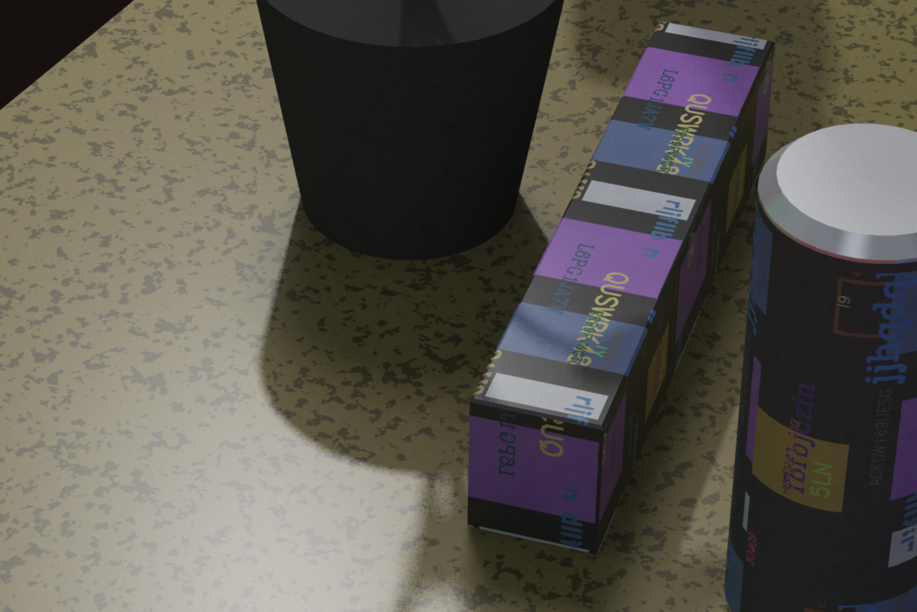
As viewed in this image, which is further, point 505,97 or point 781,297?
point 505,97

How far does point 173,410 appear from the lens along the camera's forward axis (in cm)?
89.9

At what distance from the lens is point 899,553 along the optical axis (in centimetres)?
79.7

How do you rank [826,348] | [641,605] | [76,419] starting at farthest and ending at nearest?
[76,419] → [641,605] → [826,348]

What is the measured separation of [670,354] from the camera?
2.958ft

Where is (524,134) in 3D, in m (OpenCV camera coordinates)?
(0.019, -0.049, 0.945)

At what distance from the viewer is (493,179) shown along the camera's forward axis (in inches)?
37.16

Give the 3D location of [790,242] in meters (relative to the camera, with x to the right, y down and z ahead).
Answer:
(0.076, -0.014, 0.748)

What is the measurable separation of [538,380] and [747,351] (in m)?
0.076

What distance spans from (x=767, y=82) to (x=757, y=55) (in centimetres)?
1.2

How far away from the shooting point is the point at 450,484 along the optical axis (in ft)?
2.873

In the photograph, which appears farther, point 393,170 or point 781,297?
point 393,170

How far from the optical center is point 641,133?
931 millimetres

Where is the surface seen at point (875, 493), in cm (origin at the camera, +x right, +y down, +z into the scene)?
(9.9, 4.5, 78.2)

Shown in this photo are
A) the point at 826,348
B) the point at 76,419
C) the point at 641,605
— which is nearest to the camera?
the point at 826,348

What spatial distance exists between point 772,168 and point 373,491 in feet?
0.549

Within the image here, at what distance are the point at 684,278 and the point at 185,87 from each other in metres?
0.204

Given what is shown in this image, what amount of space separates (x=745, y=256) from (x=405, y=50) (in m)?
0.130

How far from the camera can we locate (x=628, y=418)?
0.858 metres

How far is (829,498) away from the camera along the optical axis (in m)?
0.783

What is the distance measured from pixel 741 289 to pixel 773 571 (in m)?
0.157

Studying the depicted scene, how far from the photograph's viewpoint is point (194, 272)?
0.949 metres

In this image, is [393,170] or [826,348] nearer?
[826,348]
